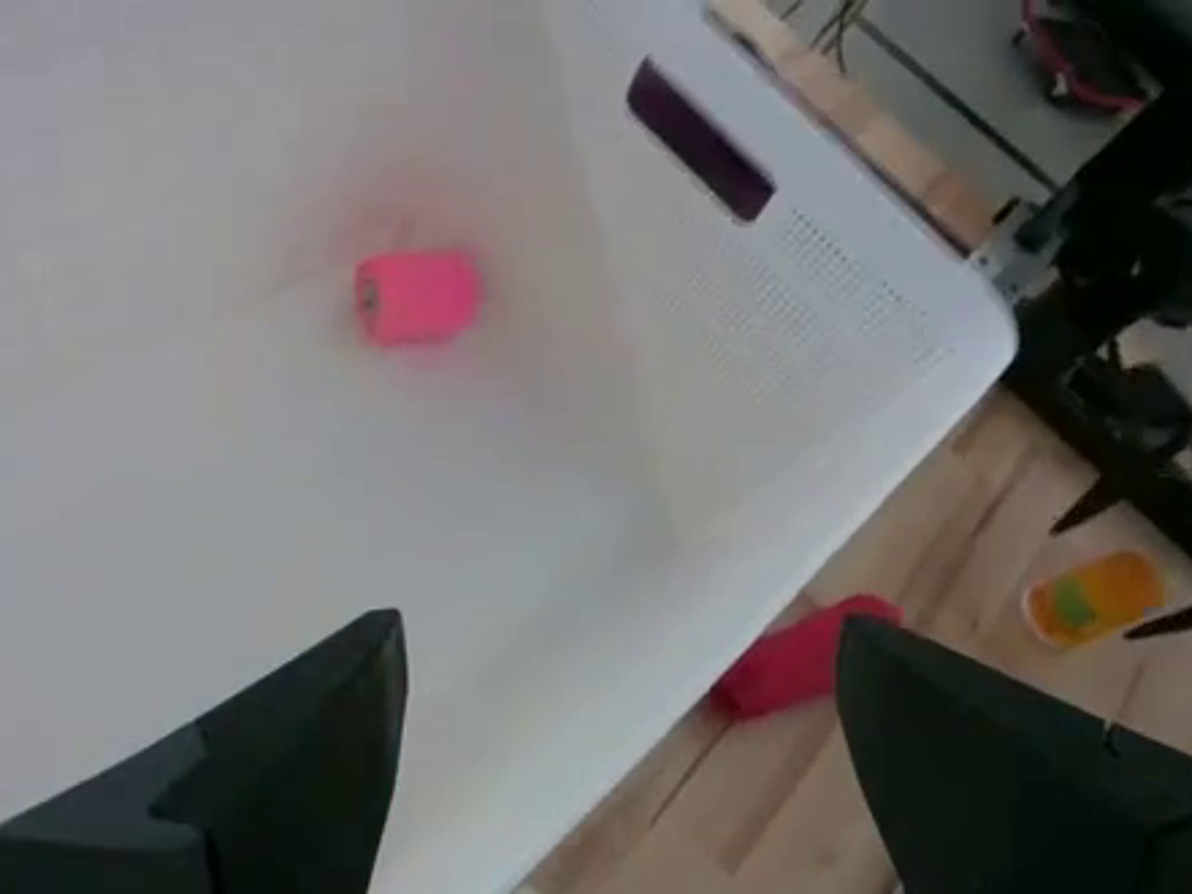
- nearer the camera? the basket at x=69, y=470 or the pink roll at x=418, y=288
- The basket
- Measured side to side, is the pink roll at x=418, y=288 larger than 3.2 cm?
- Yes
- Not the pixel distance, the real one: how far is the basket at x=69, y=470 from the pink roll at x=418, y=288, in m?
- Around 0.197 m
